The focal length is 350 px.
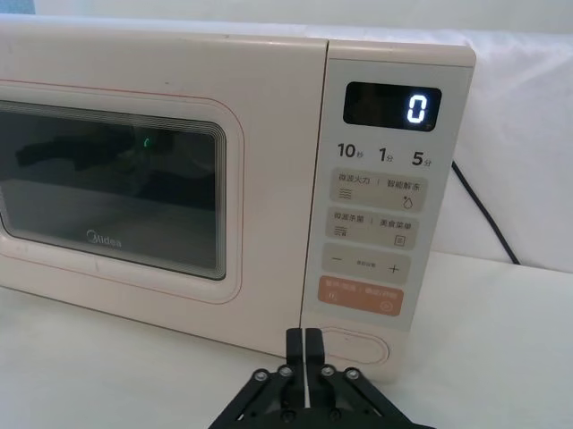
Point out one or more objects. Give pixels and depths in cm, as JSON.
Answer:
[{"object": "orange key", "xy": [360, 293], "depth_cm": 24.8}, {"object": "button", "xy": [351, 343], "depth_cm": 26.5}]

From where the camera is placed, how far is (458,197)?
49.1cm

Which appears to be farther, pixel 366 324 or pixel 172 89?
pixel 366 324

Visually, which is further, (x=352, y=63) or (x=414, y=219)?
(x=414, y=219)

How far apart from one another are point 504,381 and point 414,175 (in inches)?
8.65

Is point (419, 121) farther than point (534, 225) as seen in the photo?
No

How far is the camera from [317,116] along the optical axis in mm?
213

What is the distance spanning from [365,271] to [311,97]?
11.9cm

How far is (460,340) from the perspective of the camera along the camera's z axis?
345 mm

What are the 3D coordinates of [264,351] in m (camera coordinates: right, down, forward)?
(-0.018, 0.114, 0.296)

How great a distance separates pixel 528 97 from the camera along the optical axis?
1.366ft

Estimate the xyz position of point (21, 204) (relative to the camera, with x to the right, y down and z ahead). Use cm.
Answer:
(-23.4, -1.1, 31.0)

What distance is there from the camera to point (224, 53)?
8.40 inches

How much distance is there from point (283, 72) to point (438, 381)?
276 millimetres

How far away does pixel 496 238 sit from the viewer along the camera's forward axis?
0.495 meters

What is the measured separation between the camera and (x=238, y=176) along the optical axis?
24.3cm

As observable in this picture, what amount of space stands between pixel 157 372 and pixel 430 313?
0.920 feet

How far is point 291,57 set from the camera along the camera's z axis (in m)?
0.205
